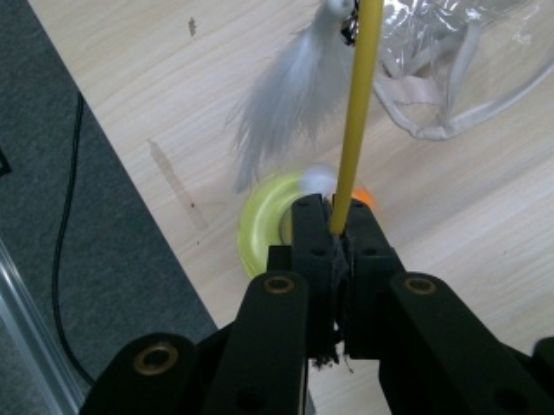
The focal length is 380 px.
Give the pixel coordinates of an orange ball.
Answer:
(360,197)

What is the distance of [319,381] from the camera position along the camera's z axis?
0.306 metres

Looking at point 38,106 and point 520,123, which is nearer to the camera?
point 520,123

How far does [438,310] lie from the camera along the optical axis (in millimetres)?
65

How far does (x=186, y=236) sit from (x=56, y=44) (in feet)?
0.672

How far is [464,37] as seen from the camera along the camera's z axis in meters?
0.298

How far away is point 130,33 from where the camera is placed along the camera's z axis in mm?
329

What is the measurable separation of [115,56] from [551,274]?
40.6 cm

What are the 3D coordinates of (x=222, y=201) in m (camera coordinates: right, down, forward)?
(-0.045, -0.005, 0.318)

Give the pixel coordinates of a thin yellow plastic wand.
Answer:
[355,113]

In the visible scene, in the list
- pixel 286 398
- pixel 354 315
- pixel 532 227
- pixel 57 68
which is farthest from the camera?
pixel 57 68

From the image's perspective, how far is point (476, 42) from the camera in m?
0.298

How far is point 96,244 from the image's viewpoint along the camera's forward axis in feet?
3.270

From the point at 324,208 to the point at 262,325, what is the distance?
72 mm

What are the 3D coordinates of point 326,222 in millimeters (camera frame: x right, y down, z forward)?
(15, 4, 113)

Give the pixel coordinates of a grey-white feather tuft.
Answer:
(296,90)

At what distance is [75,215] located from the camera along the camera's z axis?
1.003m

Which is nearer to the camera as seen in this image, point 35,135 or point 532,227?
point 532,227

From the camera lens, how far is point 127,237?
0.988 m

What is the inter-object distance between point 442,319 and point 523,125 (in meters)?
0.300
